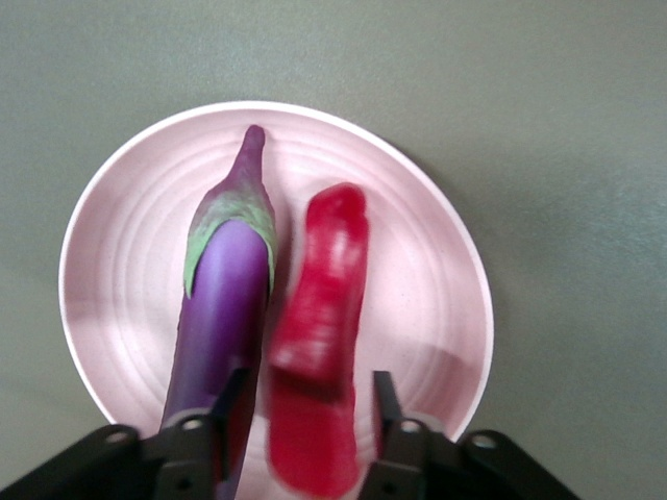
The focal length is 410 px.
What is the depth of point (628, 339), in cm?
18.4
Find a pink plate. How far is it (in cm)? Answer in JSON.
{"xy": [439, 260], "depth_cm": 17.2}
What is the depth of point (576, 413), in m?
0.197
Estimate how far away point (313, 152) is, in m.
0.170
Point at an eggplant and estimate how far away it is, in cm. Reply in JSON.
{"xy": [225, 302], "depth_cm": 16.1}
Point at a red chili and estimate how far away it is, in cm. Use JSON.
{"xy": [324, 314], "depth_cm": 16.2}
